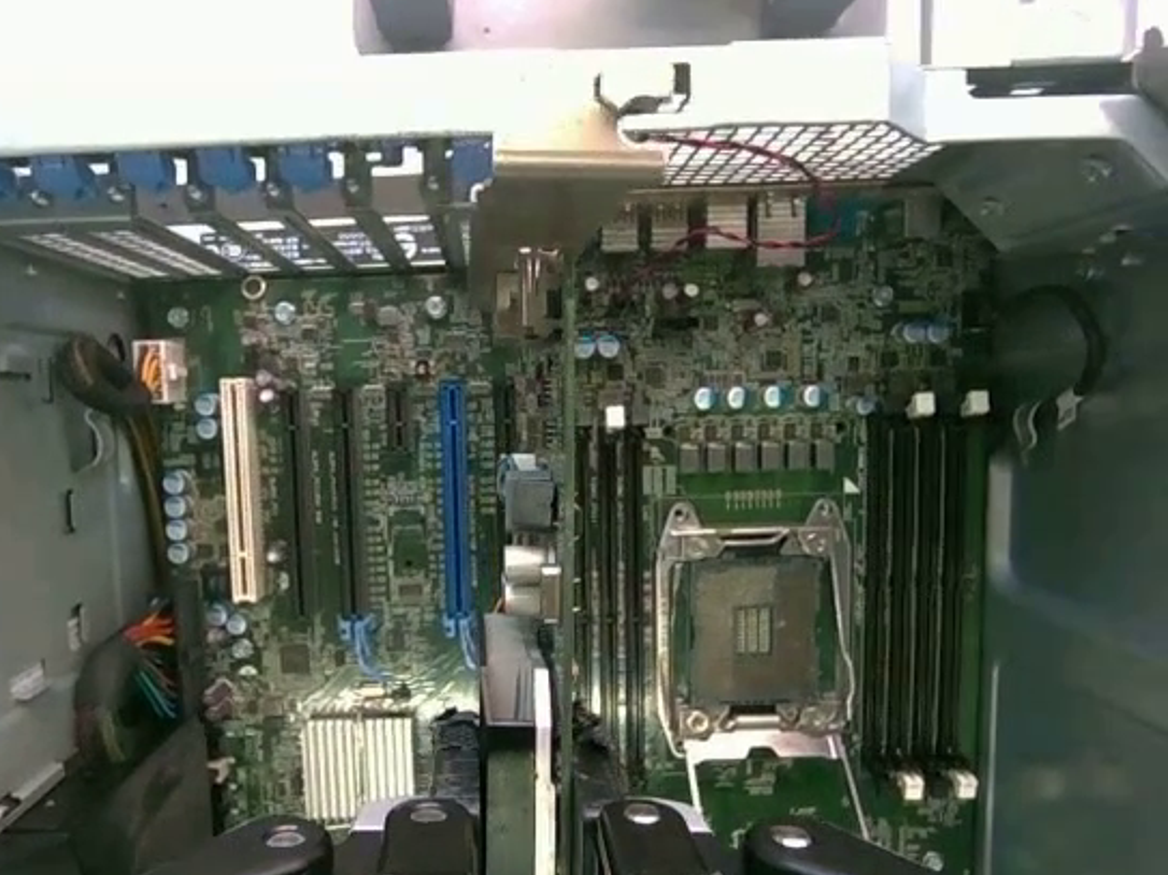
> Is the 3.1 centimeters opening of the gripper too small for the CPU socket?
yes
> what's the camera-frame offset from the motherboard @ (764, 478) to the CPU socket @ (753, 600) (left/right, up/down, forward/back)? In centimeters, please.
left by 0.3, down by 4.8 and forward by 0.4
